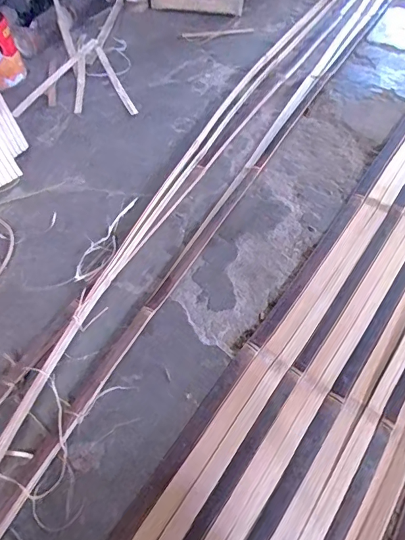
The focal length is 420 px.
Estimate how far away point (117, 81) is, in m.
1.152
